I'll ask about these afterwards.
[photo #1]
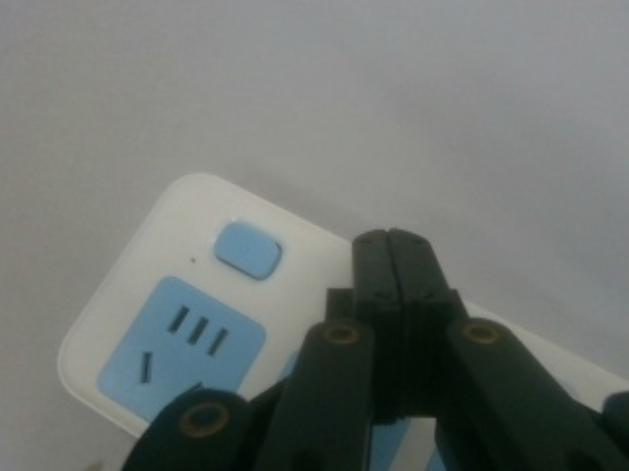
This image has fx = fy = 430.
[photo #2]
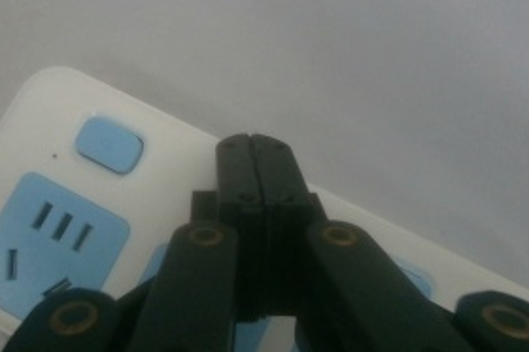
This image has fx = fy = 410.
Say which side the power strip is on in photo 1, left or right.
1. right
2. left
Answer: 2
